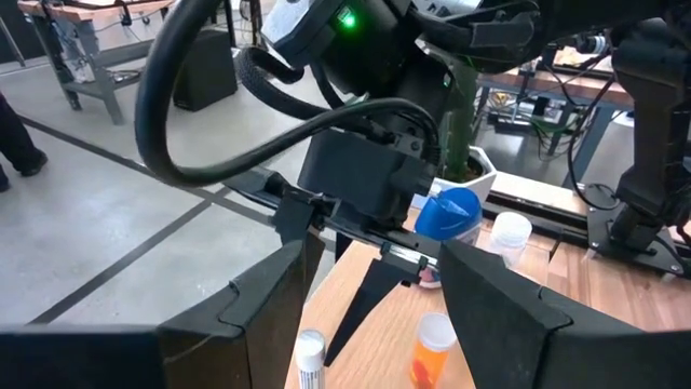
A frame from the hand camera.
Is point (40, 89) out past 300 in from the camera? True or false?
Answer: False
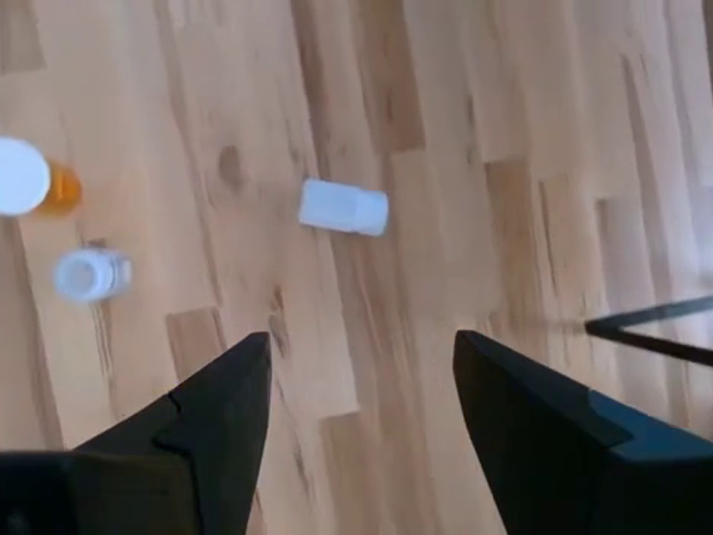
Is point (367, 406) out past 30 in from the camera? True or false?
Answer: False
